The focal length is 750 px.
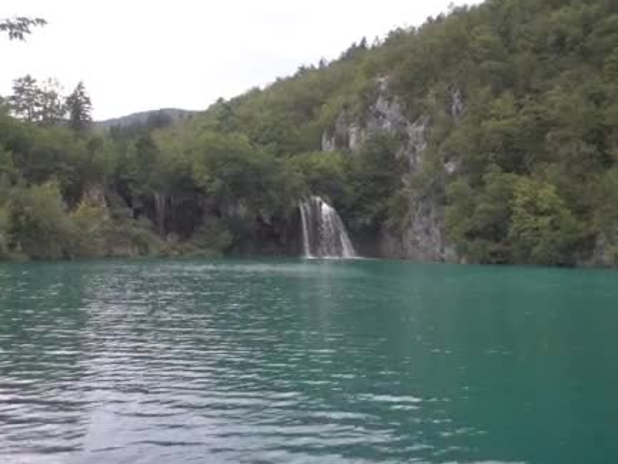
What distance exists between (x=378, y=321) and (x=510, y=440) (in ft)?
39.9

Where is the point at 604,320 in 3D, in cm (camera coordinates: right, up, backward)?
(888, -266, -2297)

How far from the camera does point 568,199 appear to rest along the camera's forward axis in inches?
2606

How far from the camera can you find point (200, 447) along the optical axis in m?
9.23

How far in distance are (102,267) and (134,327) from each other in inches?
1189

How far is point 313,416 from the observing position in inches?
430

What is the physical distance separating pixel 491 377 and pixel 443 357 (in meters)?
2.14

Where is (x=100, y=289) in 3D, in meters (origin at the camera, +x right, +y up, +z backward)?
(-8.85, -2.42, -31.76)

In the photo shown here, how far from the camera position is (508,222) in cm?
6980

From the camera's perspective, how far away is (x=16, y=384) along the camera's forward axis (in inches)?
491

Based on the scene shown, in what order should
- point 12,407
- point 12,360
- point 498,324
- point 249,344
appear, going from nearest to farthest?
point 12,407, point 12,360, point 249,344, point 498,324

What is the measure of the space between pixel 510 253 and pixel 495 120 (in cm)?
1563

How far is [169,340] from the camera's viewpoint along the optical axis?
1790cm

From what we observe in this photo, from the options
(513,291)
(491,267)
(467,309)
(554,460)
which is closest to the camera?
(554,460)

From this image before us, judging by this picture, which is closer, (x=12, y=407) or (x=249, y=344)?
(x=12, y=407)

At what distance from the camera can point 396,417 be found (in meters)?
11.0

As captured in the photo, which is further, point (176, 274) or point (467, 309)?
point (176, 274)

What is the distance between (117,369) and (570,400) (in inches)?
318

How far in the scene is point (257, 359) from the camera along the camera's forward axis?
1555 cm

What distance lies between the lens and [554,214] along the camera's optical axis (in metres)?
64.2

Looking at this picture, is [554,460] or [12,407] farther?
[12,407]

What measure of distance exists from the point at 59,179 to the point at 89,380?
64.7m

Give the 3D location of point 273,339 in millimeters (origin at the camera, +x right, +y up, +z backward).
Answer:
(-873, -2612, -18380)
